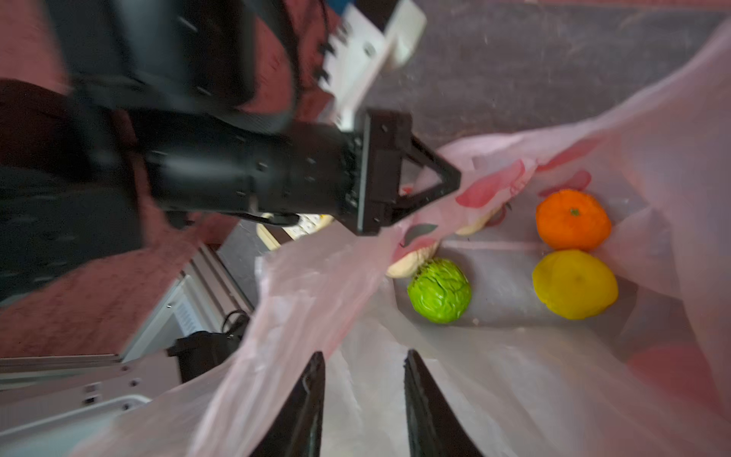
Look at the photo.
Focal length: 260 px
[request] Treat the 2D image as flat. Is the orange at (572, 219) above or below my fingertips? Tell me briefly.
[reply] In the 2D image, the orange at (572, 219) is above the fingertips.
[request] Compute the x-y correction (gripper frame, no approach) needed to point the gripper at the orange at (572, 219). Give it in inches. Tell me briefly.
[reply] The gripper should go 9.1 inches right and 1.4 inches down.
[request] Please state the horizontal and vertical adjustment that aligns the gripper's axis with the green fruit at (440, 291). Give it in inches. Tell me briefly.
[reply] Move 3.7 inches right and 4.4 inches down.
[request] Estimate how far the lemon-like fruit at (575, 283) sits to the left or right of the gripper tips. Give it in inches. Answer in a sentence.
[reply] Taken left-right from the claw, the lemon-like fruit at (575, 283) is located 8.3 inches right.
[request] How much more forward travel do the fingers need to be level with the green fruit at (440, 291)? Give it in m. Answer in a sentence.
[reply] The approach depth from the fingertips to the green fruit at (440, 291) is about 0.168 metres.
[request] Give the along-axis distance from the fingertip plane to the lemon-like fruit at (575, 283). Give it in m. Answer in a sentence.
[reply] Depth-wise, along the approach, the lemon-like fruit at (575, 283) lies in front of the fingers by 0.136 metres.
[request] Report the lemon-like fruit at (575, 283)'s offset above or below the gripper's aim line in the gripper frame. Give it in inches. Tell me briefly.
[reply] You'd move 3.0 inches down.
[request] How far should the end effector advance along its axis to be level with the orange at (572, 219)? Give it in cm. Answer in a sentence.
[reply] Projected onto the approach axis, the distance from the fingertips to the orange at (572, 219) comes to 18.5 centimetres.
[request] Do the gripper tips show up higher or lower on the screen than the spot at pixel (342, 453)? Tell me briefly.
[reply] The gripper tips are higher in the image.
